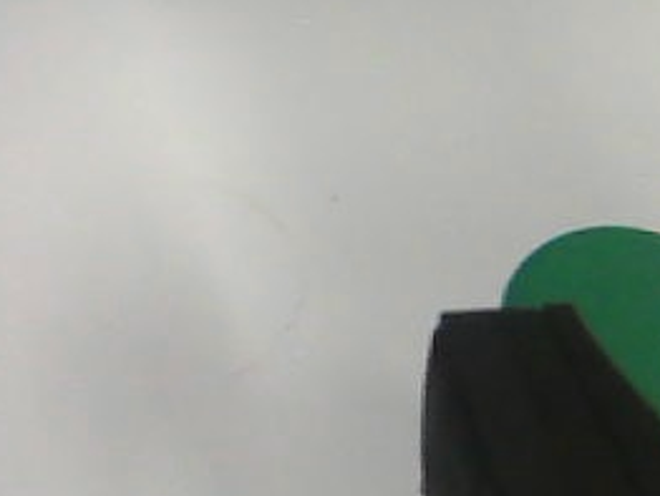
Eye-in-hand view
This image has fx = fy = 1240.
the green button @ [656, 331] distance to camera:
20.8 cm.
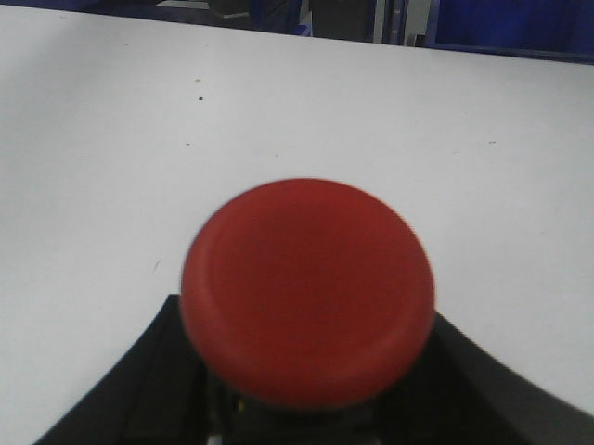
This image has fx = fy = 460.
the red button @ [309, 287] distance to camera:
7.4 cm.
